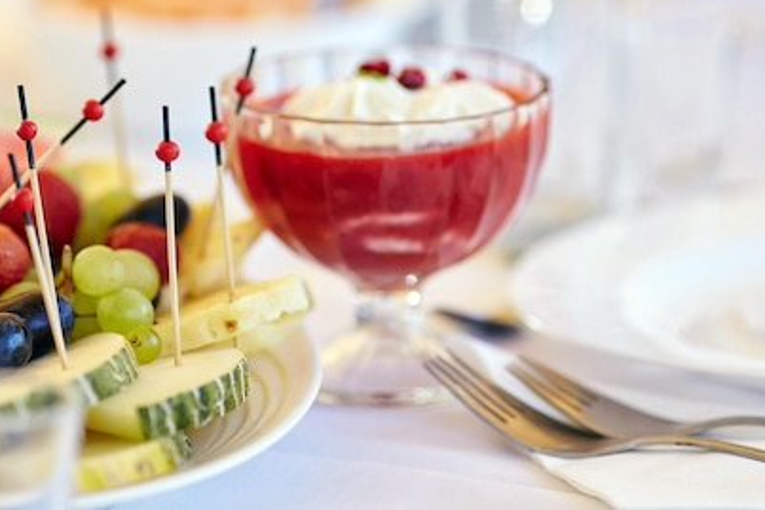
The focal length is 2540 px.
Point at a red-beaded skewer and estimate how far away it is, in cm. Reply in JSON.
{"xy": [40, 230], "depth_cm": 76.5}
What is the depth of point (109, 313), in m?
0.781
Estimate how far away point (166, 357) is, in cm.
78.8
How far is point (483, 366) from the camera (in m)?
0.853
